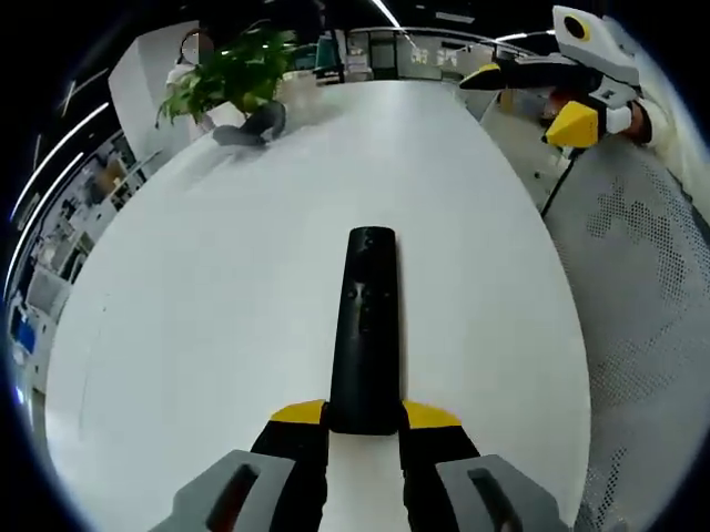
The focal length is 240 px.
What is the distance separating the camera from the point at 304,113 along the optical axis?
1.412 ft

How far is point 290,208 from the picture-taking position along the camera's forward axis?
9.50 inches

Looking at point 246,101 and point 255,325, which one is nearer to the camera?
point 255,325

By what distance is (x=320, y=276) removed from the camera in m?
0.184

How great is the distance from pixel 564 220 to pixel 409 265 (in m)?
0.185

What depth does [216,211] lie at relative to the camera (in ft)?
0.868

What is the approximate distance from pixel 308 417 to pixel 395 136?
40.5 cm

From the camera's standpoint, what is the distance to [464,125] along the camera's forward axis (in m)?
0.384

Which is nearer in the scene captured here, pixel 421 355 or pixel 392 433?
pixel 392 433

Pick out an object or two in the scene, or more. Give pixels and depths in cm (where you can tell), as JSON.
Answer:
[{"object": "long black remote control", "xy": [366, 321], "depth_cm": 12.8}, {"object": "white table", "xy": [222, 288], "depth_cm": 18.6}, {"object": "grey mesh chair", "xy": [645, 277]}]

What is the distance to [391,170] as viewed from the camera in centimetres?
27.0

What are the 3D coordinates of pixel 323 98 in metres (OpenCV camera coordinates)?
(-0.164, -0.698, 0.664)

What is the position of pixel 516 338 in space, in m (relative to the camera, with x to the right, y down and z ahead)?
(0.106, 0.039, 0.139)

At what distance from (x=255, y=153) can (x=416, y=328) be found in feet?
1.439

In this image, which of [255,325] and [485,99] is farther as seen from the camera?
[485,99]

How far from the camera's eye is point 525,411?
0.360ft

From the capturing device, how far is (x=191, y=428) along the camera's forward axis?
0.115 m

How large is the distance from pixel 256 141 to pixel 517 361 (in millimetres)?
503
